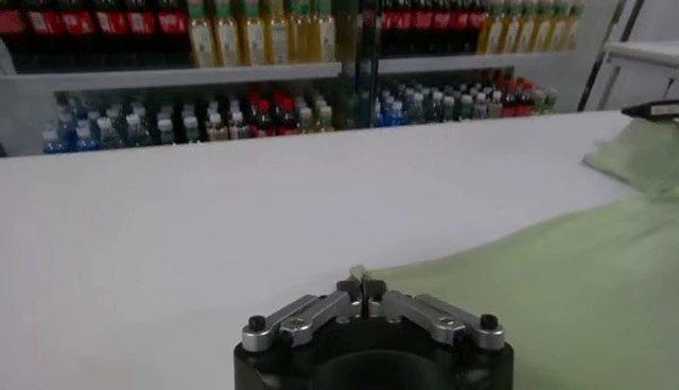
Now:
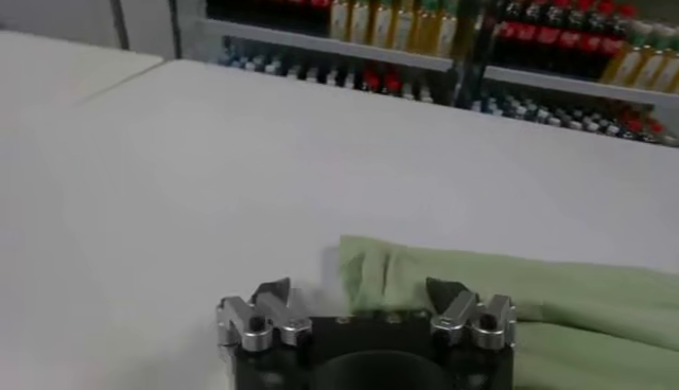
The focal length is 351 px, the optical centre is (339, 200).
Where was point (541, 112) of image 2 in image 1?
[435, 94]
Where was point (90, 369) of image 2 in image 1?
out of view
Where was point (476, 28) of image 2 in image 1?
[359, 24]
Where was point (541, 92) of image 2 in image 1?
[425, 74]
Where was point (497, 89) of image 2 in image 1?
[387, 80]
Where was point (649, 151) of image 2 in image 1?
[595, 121]
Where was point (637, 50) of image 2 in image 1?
[498, 20]
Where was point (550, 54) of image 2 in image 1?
[429, 37]
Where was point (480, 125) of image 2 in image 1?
[442, 142]
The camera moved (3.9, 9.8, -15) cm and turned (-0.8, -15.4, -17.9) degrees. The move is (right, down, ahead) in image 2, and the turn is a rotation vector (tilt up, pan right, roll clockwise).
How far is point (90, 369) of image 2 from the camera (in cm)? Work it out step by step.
Same point in image 1: out of view, so can't triangulate
Estimated depth ≈ 18.0 cm
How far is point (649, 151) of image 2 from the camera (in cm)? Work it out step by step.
Same point in image 1: (595, 121)
Lens distortion: small
Without the rotation = (595, 121) rotated by (0.8, 15.4, 17.9) degrees = (799, 217)
Disparity in x = 799 - 649 = 150 px
Pixels from centre = 799 - 339 = 460 px
Depth = (focal length × move right - pixels from centre × move ahead) / disparity = (351 × 3.9 - 460 × (-15)) / 150 = (1368.9 - (-6900)) / 150 = 8268.9 / 150 = 55.1 cm
